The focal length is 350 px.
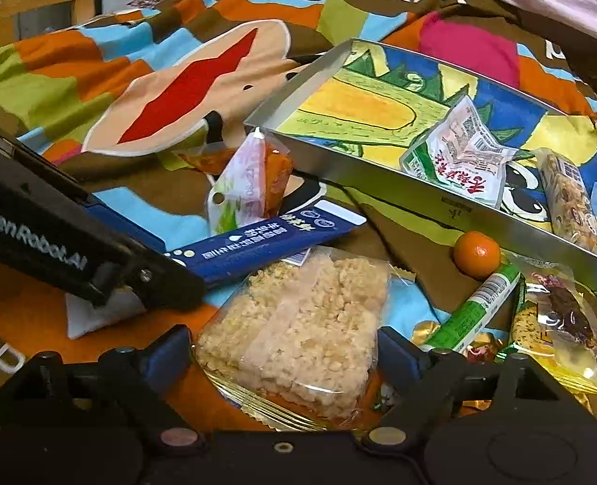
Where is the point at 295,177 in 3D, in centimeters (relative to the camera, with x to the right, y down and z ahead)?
(-0.2, -5.2, 28.1)

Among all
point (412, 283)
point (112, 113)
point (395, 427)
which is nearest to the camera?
point (395, 427)

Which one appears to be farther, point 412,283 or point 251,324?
point 412,283

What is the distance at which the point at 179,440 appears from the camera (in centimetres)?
5.2

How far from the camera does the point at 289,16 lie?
0.422 meters

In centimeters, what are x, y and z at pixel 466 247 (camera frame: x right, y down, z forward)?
(10.9, 0.3, 21.3)

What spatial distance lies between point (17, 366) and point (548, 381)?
200mm

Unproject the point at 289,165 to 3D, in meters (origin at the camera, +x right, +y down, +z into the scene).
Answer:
(-0.005, -0.047, 0.215)

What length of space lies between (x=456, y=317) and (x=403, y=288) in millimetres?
37

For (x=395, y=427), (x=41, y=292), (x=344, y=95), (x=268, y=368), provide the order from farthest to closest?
(x=344, y=95) → (x=41, y=292) → (x=268, y=368) → (x=395, y=427)

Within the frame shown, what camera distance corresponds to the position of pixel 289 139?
271 millimetres

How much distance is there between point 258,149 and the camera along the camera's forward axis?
0.655ft

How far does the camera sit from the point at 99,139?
0.888 feet

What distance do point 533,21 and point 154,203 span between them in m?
0.662

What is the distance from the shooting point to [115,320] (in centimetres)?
14.4

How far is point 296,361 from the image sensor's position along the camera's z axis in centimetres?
11.9

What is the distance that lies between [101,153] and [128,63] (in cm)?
19.8

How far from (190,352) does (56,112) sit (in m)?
0.292

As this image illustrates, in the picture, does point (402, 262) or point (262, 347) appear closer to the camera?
point (262, 347)

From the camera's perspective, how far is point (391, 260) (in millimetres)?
215

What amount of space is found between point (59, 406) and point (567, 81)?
0.599m

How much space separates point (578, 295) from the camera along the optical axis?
0.165 m

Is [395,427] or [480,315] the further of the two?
[480,315]
